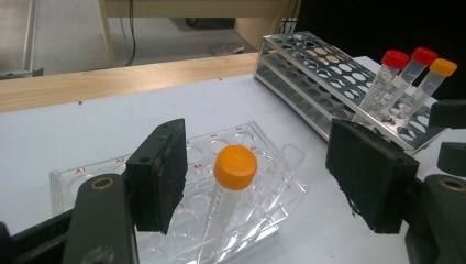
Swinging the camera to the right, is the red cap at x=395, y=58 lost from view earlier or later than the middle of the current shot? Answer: later
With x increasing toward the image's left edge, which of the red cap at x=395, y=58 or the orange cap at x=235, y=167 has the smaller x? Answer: the red cap
